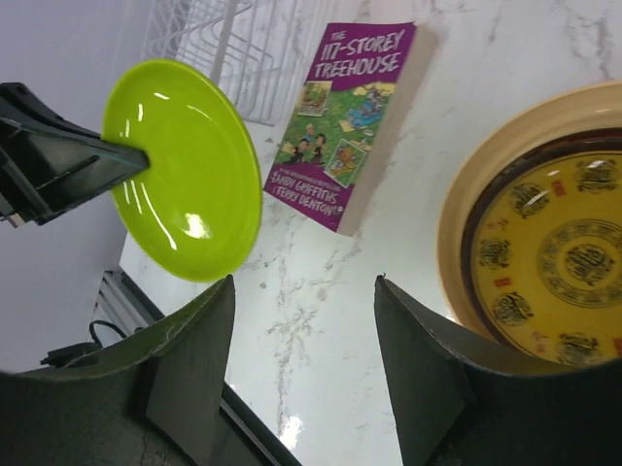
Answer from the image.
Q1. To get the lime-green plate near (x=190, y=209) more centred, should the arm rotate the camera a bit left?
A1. Yes.

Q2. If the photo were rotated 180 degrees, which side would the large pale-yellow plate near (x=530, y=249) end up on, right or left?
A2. Left.

